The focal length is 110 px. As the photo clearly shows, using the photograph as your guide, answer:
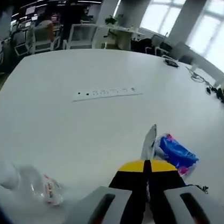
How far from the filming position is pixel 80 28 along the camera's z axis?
1316 millimetres

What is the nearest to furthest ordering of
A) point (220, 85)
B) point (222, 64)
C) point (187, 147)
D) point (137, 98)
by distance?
point (187, 147) → point (137, 98) → point (220, 85) → point (222, 64)

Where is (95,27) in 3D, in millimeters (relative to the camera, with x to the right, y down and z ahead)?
(-353, -1287, 1394)

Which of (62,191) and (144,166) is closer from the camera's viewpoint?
(144,166)

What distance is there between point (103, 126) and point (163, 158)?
7.52 inches

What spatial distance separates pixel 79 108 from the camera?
0.36m

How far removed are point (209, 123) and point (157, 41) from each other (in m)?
2.58

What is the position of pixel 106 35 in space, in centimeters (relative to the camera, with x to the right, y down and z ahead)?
(-46.3, -326.7, 414.0)

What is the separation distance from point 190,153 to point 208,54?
244.7cm

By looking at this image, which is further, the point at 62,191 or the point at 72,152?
the point at 72,152

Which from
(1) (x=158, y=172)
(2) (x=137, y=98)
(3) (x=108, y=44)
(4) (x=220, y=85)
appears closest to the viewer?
(1) (x=158, y=172)

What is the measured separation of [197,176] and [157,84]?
48.8cm

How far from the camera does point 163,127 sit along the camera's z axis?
354mm

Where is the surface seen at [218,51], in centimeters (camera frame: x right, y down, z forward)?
(194.4, -125.2, 121.4)

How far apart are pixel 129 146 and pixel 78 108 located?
0.656ft

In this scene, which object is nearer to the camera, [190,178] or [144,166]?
[144,166]

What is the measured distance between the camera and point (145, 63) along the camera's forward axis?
2.491ft

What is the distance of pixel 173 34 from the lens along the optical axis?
214.7 centimetres

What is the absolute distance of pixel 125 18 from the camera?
4068mm

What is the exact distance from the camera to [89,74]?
0.52m

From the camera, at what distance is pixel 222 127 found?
400mm

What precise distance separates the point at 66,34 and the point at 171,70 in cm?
200.5

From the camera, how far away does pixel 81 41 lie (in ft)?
4.98
